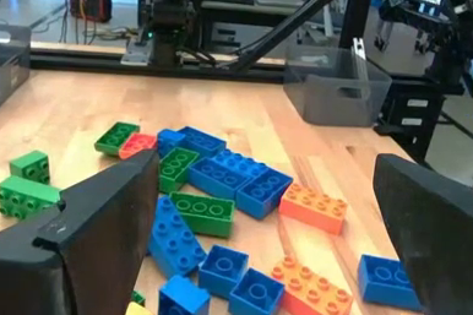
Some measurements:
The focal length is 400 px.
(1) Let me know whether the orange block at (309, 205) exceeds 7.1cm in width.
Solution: No.
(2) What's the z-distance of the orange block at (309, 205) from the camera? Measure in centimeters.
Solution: It's 41cm away.
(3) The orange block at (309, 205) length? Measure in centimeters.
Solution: That's around 6cm.
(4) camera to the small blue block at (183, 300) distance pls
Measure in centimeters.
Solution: Approximately 27cm.
